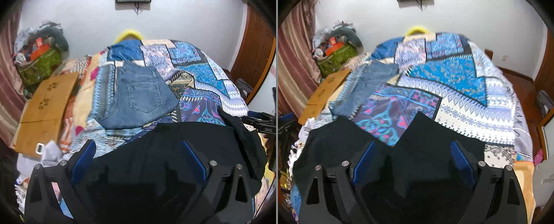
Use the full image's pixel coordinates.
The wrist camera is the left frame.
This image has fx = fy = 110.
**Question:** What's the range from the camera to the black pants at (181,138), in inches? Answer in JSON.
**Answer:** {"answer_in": 7.5}

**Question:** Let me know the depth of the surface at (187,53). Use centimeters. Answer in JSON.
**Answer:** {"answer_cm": 53.0}

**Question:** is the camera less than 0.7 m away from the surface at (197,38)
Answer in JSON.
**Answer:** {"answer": false}

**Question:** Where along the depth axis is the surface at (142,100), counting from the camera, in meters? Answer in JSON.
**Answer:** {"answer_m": 0.367}

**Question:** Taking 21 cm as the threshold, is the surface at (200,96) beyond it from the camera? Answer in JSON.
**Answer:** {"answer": true}

